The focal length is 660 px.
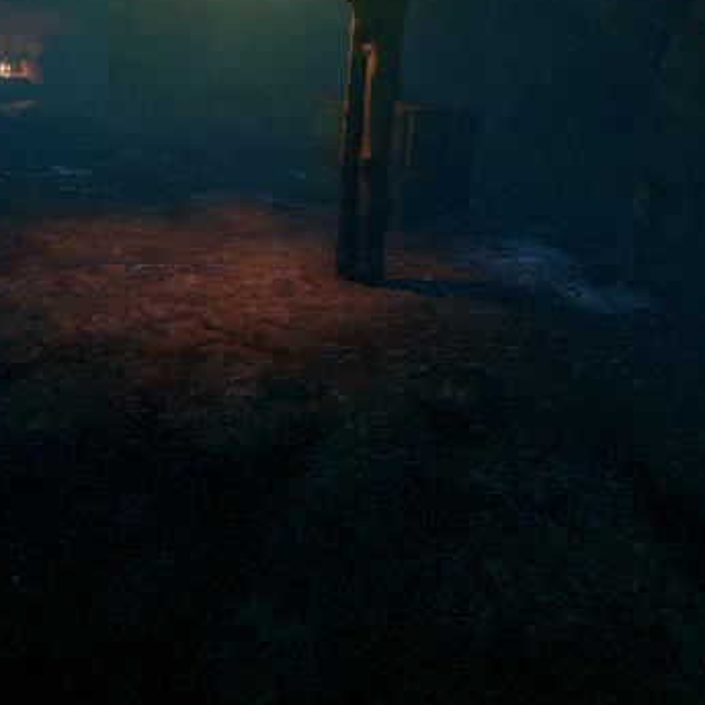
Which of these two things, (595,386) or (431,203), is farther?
(431,203)

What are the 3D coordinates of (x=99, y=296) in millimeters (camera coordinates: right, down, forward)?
(-2395, -518, 6541)

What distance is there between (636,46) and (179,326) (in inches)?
331

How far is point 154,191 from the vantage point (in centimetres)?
1137

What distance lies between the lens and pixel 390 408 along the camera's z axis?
482 cm

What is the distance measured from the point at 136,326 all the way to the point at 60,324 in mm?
607

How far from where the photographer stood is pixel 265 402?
4.93 metres

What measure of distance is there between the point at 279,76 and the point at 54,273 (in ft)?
30.5

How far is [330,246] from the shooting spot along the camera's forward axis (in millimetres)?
9057

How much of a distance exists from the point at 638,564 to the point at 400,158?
7.87 m

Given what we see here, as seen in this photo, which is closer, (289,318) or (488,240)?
(289,318)

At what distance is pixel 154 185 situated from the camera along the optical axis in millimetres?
11636

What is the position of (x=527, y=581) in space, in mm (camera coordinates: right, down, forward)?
(893, 1163, 3197)

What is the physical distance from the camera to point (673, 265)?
26.3 ft

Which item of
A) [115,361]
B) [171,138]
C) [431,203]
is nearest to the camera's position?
[115,361]

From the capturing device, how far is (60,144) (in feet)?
47.7

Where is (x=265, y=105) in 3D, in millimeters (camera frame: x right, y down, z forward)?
(-1855, -5387, 15034)

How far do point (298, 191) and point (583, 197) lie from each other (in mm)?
5153

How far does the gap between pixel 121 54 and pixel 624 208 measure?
10.6 meters

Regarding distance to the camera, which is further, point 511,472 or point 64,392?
point 64,392

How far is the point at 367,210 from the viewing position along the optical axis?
7324 millimetres

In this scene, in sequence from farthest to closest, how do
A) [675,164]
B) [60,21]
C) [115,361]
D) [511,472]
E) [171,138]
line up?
[60,21] > [171,138] > [675,164] > [115,361] > [511,472]

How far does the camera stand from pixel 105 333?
5856 millimetres
